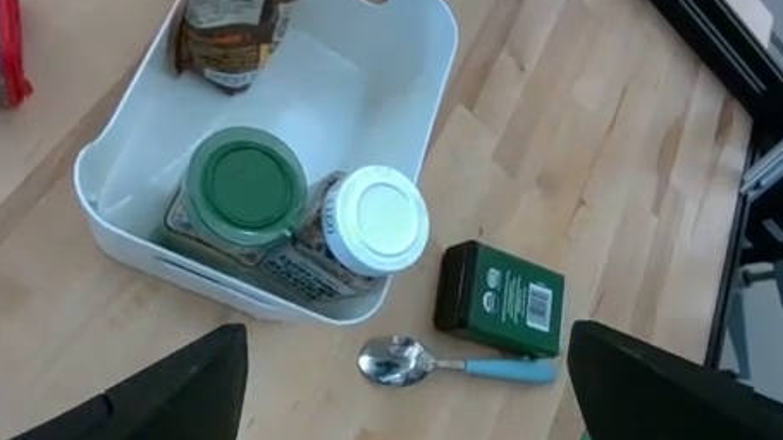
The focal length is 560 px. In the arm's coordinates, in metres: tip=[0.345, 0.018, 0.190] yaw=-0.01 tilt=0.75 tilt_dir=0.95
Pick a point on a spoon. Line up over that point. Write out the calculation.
Spoon: at (398, 361)
Going straight down, the gripper lands at: (193, 368)
Offset right in the picture ≈ 0.118 m
Offset up in the picture ≈ 0.005 m
Picture right, in the arm's axes = (cos(yaw), sin(yaw)) = (cos(-0.01), sin(-0.01)) = (1.000, -0.010)
Picture up, in the arm's axes = (-sin(yaw), cos(yaw)) = (0.010, 1.000)
Move = offset right * picture right + offset up * picture up = 0.118 * (1.000, -0.010) + 0.005 * (0.010, 1.000) = (0.118, 0.004) m
Goal = tip + move = (0.345, 0.018) + (0.118, 0.004) = (0.463, 0.022) m
Length of the move = sqrt(0.118^2 + 0.004^2) = 0.118 m
Lined up before moving (within 0.02 m)? 0.118 >= 0.02, so no
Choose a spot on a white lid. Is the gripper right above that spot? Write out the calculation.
White lid: at (376, 208)
Going straight down, the gripper lands at: (193, 368)
Offset right in the picture ≈ 0.044 m
Offset up in the picture ≈ 0.060 m
Picture right, in the arm's axes = (cos(yaw), sin(yaw)) = (cos(-0.01), sin(-0.01)) = (1.000, -0.010)
Picture up, in the arm's axes = (-sin(yaw), cos(yaw)) = (0.010, 1.000)
Move = offset right * picture right + offset up * picture up = 0.044 * (1.000, -0.010) + 0.060 * (0.010, 1.000) = (0.045, 0.060) m
Goal = tip + move = (0.345, 0.018) + (0.045, 0.060) = (0.390, 0.078) m
Length of the move = sqrt(0.045^2 + 0.060^2) = 0.075 m
Lined up (within 0.02 m)? 0.075 >= 0.02, so no
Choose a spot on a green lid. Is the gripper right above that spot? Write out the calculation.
Green lid: at (245, 176)
Going straight down, the gripper lands at: (193, 368)
Offset right in the picture ≈ -0.010 m (as if seen from straight overhead; perspective puts the point's pixel right of the landing spot)
Offset up in the picture ≈ 0.065 m
Picture right, in the arm's axes = (cos(yaw), sin(yaw)) = (cos(-0.01), sin(-0.01)) = (1.000, -0.010)
Picture up, in the arm's axes = (-sin(yaw), cos(yaw)) = (0.010, 1.000)
Move = offset right * picture right + offset up * picture up = -0.010 * (1.000, -0.010) + 0.065 * (0.010, 1.000) = (-0.009, 0.065) m
Goal = tip + move = (0.345, 0.018) + (-0.009, 0.065) = (0.336, 0.083) m
Length of the move = sqrt((-0.009)^2 + 0.065^2) = 0.066 m
Lined up (within 0.02 m)? 0.066 >= 0.02, so no
